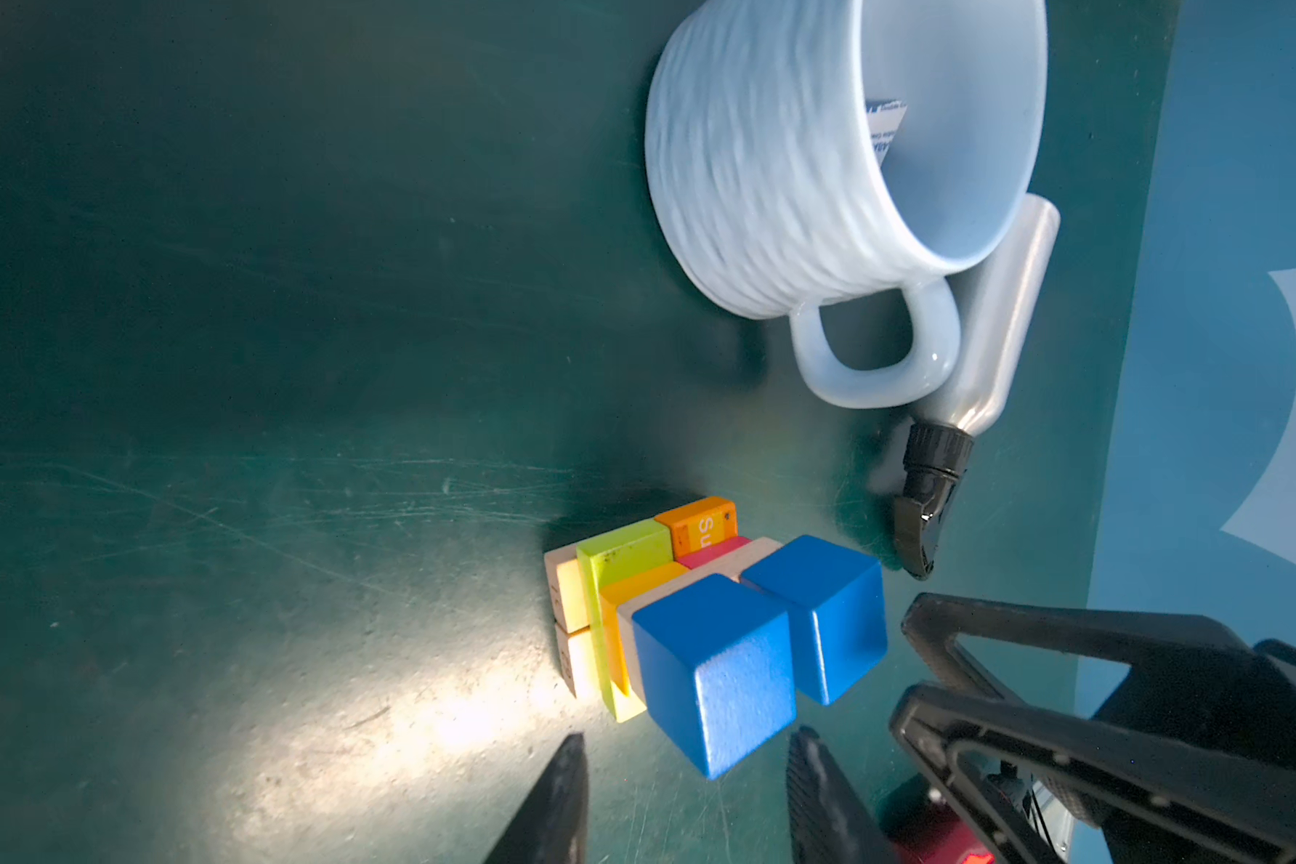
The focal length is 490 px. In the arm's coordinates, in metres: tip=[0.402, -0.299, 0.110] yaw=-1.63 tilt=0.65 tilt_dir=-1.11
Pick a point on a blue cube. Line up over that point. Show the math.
Blue cube: at (709, 635)
Going straight down, the gripper lands at: (531, 588)
Offset right in the image ≈ 0.021 m
Offset up in the image ≈ 0.008 m (as if seen from straight overhead; perspective puts the point's pixel below the landing spot)
Image right, in the arm's axes = (cos(yaw), sin(yaw)) = (cos(-1.63), sin(-1.63)) = (-0.059, -0.998)
Image up, in the arm's axes = (-sin(yaw), cos(yaw)) = (0.998, -0.059)
Move = offset right · image right + offset up · image up = 0.021 · (-0.059, -0.998) + 0.008 · (0.998, -0.059) = (0.007, -0.021) m
Target = tip + move = (0.402, -0.299) + (0.007, -0.021) = (0.409, -0.320) m
Distance to move = √(0.007² + (-0.021)²) = 0.022 m
Lined up before moving (within 0.02 m)? 0.022 ≥ 0.02, so no
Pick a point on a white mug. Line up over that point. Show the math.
White mug: at (796, 229)
Going straight down, the gripper lands at: (531, 588)
Offset right in the image ≈ 0.060 m
Offset up in the image ≈ 0.106 m
Image right, in the arm's axes = (cos(yaw), sin(yaw)) = (cos(-1.63), sin(-1.63)) = (-0.059, -0.998)
Image up, in the arm's axes = (-sin(yaw), cos(yaw)) = (0.998, -0.059)
Move = offset right · image right + offset up · image up = 0.060 · (-0.059, -0.998) + 0.106 · (0.998, -0.059) = (0.102, -0.066) m
Target = tip + move = (0.402, -0.299) + (0.102, -0.066) = (0.504, -0.365) m
Distance to move = √(0.102² + (-0.066)²) = 0.121 m
Lined up before moving (within 0.02 m)? 0.121 ≥ 0.02, so no
